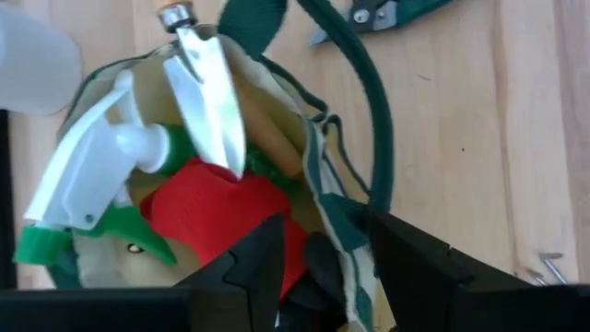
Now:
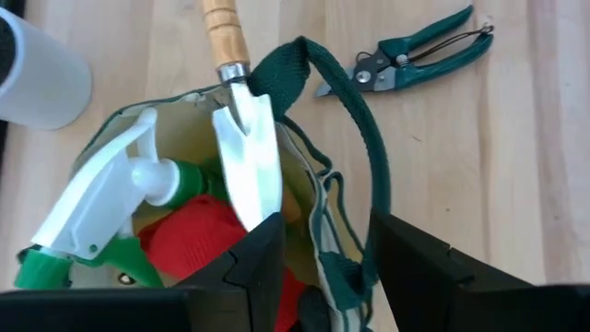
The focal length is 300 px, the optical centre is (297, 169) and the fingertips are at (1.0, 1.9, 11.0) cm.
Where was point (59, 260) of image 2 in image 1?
[54, 232]
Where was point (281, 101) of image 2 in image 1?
[257, 40]
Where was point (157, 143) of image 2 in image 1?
[139, 106]
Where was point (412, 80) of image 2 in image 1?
[415, 13]
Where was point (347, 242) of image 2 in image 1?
[350, 182]
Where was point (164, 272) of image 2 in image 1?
[169, 238]
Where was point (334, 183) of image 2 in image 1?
[332, 128]
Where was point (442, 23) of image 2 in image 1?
out of view
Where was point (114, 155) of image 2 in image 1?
[94, 122]
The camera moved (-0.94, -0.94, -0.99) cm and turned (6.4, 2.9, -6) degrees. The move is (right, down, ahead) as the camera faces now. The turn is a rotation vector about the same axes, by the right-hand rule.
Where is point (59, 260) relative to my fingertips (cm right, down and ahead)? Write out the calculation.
Match in image 1: (54, 232)
Lens distortion: small
Corrected for the turn = (54, 232) rotated by (-6.4, -2.9, 6) degrees = (13, 243)
Disparity in x = 13 − 59 = -46 px
Pixels from centre = 13 − 297 = -284 px
Depth = (focal length × move right − pixels from centre × move ahead) ÷ disparity = (300 × (-0.94) − (-284) × (-0.99)) ÷ (-46) = (-282 − 281.16) ÷ (-46) = -563.16 ÷ (-46) = 12.2 cm
Right of the camera ≈ -9.8 cm
Down from the camera ≈ 3.8 cm
From the fingertips = (right, down, depth) − fingertips = (-9.8, 3.8, 12.2) − (1.0, 1.9, 11.0) = (-10.8, 1.9, 1.2) cm
Between the fingers? no
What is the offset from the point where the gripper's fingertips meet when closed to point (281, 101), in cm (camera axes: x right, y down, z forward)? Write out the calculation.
Match in image 1: (257, 40)
Lens distortion: small
Corrected for the turn = (257, 40) rotated by (-6.4, -2.9, 6) degrees = (255, 73)
Disparity in y = 73 − 101 = -28 px
Pixels from centre = 73 − 169 = -96 px
Depth = (focal length × move down − pixels from centre × move ahead) ÷ disparity = (300 × (-0.94) − (-96) × (-0.99)) ÷ (-28) = (-282 − 95.04) ÷ (-28) = -377.04 ÷ (-28) = 13.5 cm
Right of the camera = (x − centre x) × depth ÷ focal length = (281 − 297) × 13.5 ÷ 300 = -0.7 cm
Down from the camera = (y − centre y) × depth ÷ focal length = (101 − 169) × 13.5 ÷ 300 = -3.1 cm
From the fingertips = (right, down, depth) − fingertips = (-0.7, -3.1, 13.5) − (1.0, 1.9, 11.0) = (-1.7, -5.0, 2.5) cm
Between the fingers? no
